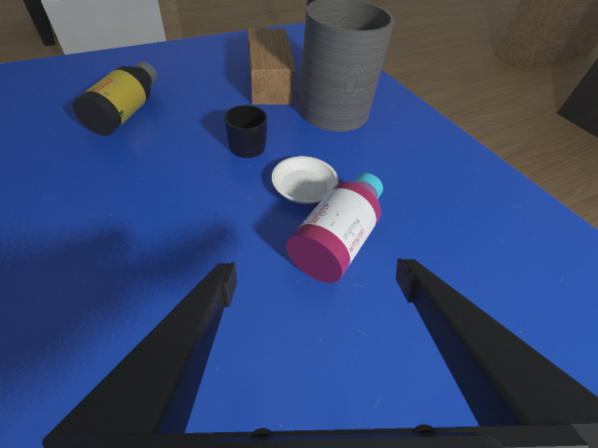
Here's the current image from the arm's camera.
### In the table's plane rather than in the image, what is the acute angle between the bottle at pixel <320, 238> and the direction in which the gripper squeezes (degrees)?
56

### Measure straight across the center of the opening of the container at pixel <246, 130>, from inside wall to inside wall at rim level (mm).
44

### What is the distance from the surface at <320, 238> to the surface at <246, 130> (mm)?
171

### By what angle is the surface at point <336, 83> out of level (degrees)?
90

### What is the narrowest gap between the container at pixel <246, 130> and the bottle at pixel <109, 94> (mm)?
123

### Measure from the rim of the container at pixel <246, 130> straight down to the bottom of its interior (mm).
39

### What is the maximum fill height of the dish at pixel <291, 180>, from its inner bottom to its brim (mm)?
11

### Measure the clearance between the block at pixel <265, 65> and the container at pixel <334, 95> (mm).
7

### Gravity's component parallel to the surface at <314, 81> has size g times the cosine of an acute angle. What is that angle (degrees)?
0

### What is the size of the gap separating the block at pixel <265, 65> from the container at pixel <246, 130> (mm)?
69

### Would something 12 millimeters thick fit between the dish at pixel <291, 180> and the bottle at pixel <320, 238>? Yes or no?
No.

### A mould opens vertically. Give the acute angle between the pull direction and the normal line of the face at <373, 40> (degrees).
90

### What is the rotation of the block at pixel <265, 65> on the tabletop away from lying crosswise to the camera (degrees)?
83

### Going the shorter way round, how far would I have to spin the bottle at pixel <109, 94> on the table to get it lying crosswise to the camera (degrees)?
75

